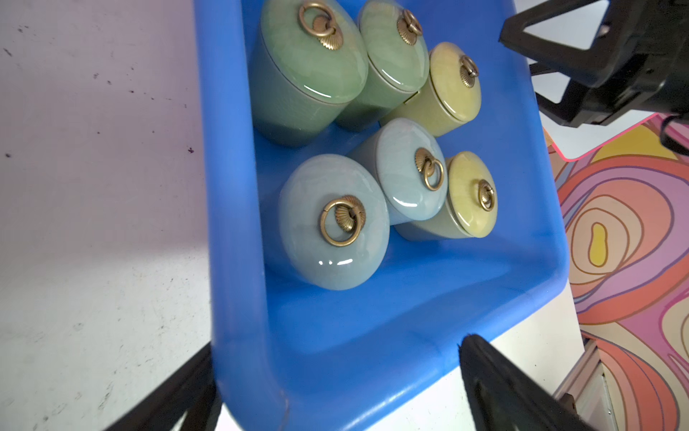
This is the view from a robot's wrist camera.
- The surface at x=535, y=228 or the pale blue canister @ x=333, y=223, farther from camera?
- The surface at x=535, y=228 sits farther back.
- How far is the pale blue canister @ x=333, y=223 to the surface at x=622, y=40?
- roughly 22.5 cm
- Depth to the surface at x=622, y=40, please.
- The surface at x=622, y=40 sits about 16.1 cm away.
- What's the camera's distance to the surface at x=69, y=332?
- Around 14.4 cm.
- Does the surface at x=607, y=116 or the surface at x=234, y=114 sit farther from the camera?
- Probably the surface at x=607, y=116.
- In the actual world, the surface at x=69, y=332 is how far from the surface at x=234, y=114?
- ~16.9 cm
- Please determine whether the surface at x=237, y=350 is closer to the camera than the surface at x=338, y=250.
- Yep
